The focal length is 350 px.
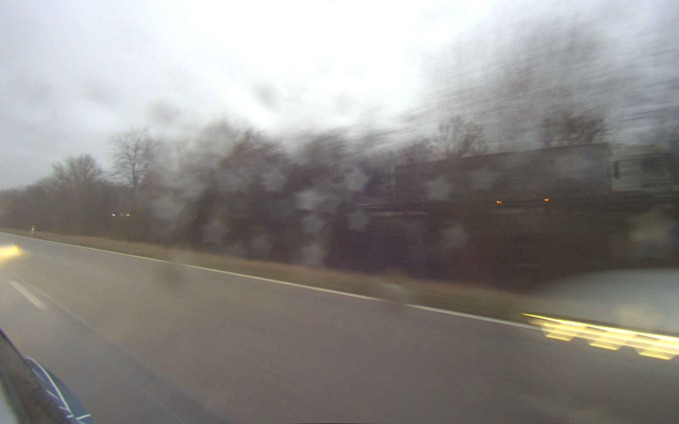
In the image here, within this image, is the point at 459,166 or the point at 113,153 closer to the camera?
the point at 459,166

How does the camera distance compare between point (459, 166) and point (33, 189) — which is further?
point (33, 189)

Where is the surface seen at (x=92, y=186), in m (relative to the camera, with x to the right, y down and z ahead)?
(-25.13, -2.44, 36.72)

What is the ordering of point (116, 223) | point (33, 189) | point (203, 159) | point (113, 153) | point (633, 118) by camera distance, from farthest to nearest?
point (33, 189) → point (113, 153) → point (116, 223) → point (203, 159) → point (633, 118)

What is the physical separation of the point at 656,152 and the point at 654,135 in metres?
0.42

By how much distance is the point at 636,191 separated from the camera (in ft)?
25.0

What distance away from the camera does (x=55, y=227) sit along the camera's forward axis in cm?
3841

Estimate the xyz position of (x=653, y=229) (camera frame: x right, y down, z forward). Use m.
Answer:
(6.73, 0.38, 7.43)

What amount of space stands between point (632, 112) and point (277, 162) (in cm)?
1275

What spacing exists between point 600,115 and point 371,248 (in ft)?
22.5

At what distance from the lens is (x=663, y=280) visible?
23.3 ft

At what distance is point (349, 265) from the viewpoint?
13.3 meters

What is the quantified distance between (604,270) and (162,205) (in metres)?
24.9

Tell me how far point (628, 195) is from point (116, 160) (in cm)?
4367

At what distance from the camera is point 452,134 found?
36.4 ft

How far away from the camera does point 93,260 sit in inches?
500

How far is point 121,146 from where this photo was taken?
37.6 m

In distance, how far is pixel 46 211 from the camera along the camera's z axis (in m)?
48.1

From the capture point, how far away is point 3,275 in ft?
31.4

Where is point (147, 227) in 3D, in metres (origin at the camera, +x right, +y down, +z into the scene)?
(-12.89, 1.13, 24.33)

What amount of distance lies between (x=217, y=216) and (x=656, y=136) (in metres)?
16.6

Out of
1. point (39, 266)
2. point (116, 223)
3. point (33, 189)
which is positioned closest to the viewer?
point (39, 266)

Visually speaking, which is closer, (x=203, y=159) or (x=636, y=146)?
(x=636, y=146)
